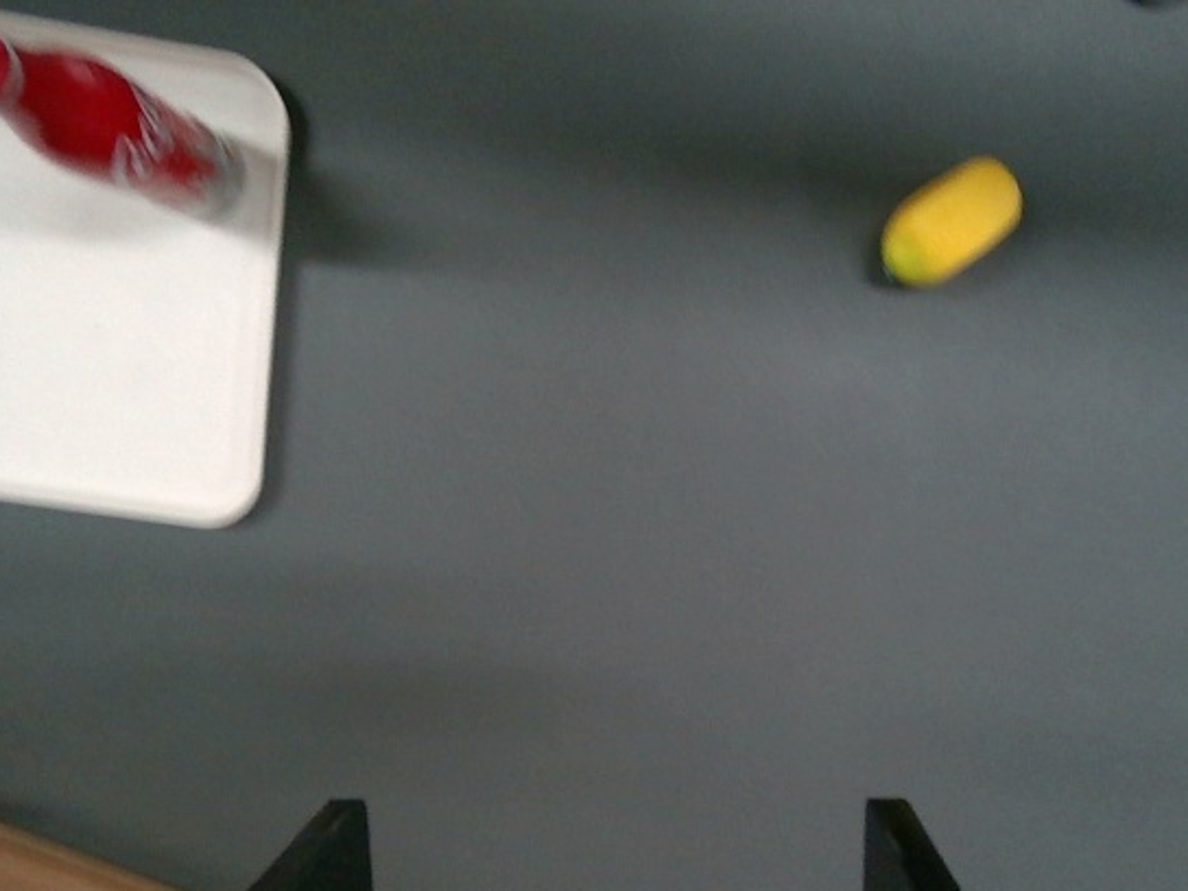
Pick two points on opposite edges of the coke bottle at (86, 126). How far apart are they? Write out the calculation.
Real size ≈ 4.9 cm
Endpoints: (70, 169), (111, 63)
Size in the image = sqrt((111 - 70)^2 + (169 - 63)^2) = 114 px
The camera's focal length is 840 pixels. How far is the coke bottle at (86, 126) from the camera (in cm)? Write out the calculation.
Distance = focal length * real size / size in the image = 840 * 4.9 / 114 = 36.1 cm
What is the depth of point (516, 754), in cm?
54.9
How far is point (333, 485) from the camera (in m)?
0.513
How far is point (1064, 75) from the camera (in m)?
0.506
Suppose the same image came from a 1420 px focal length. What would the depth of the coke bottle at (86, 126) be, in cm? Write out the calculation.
Distance = focal length * real size / size in the image = 1420 * 4.9 / 114 = 61.0 cm
